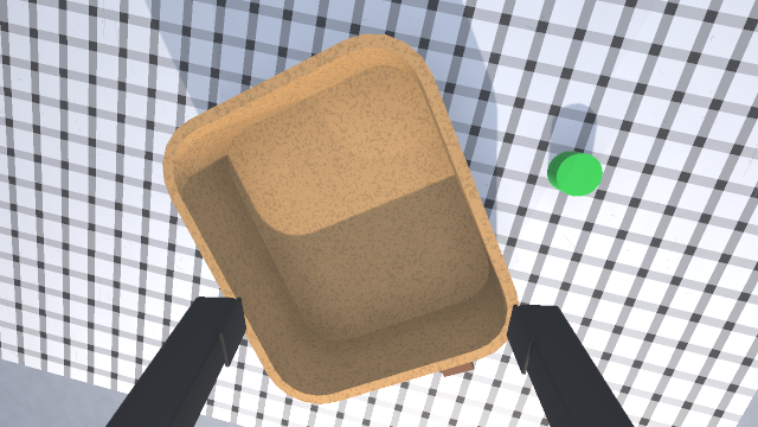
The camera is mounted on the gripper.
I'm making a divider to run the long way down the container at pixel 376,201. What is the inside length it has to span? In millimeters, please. 202
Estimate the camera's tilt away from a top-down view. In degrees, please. 16
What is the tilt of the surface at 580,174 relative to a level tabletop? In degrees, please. 0
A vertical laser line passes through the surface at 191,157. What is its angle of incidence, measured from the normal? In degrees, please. 90
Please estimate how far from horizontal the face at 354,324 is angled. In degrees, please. 0
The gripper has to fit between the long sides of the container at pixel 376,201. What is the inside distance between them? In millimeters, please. 170
